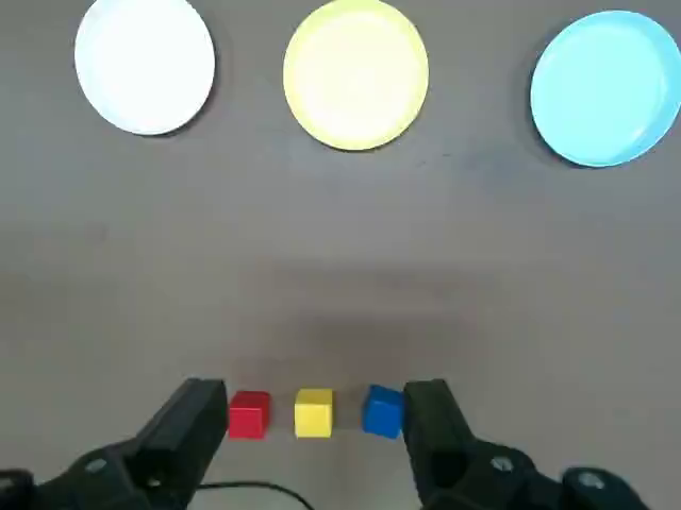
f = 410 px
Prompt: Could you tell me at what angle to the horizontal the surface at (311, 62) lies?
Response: Approximately 10°.

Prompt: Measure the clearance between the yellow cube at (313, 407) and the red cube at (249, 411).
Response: Approximately 1.6 inches.

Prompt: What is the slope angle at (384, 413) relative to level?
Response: Approximately 2°.

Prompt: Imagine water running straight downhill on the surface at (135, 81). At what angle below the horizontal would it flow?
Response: Approximately 3°.

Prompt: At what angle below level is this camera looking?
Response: Approximately 81°.

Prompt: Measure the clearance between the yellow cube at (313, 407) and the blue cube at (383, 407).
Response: Approximately 1.6 inches.

